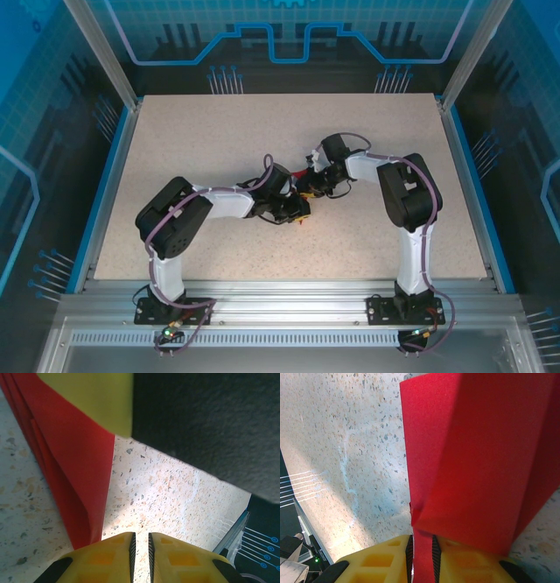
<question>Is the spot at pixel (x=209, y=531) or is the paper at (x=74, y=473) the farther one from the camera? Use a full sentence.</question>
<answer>Looking at the spot at pixel (x=209, y=531) and the paper at (x=74, y=473), the one further back is the spot at pixel (x=209, y=531).</answer>
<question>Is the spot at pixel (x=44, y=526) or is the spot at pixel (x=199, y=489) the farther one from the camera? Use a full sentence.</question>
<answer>Looking at the spot at pixel (x=44, y=526) and the spot at pixel (x=199, y=489), the one further back is the spot at pixel (x=199, y=489).</answer>
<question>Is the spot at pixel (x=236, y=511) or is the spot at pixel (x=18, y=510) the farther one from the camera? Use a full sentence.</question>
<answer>Looking at the spot at pixel (x=236, y=511) and the spot at pixel (x=18, y=510), the one further back is the spot at pixel (x=236, y=511).</answer>
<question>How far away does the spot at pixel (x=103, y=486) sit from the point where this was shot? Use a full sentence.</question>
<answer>The spot at pixel (x=103, y=486) has a depth from the camera of 8.8 cm.</answer>
